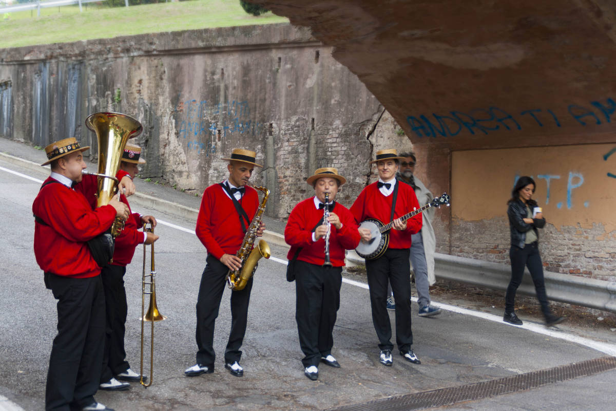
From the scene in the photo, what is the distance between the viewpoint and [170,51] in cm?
1645

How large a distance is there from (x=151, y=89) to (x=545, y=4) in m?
12.7

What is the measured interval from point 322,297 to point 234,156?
1.46 metres

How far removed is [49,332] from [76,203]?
7.51 ft

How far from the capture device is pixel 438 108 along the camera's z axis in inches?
349

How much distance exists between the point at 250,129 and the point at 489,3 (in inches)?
366

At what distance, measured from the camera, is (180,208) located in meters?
14.1

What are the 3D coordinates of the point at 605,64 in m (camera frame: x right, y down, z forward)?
(3.20, -1.51, 6.86)

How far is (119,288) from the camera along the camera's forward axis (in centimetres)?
504

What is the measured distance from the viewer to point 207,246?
5.39 m

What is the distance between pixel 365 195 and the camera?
6.29 m

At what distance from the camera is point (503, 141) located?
878 centimetres

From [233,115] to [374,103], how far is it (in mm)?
3809

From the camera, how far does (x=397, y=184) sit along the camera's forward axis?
20.4ft

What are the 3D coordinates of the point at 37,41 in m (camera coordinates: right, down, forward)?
(-10.57, -6.40, 24.92)

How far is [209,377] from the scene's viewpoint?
5.24m

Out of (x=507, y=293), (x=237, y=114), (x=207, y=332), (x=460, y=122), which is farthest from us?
(x=237, y=114)

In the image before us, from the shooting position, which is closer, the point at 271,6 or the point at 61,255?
the point at 61,255

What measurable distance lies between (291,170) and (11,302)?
820cm

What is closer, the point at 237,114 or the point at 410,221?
the point at 410,221

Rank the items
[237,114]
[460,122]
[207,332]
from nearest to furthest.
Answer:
[207,332], [460,122], [237,114]

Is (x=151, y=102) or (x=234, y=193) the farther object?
(x=151, y=102)

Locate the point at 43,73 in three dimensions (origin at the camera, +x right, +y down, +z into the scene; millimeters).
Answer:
(-8176, -4092, 19719)
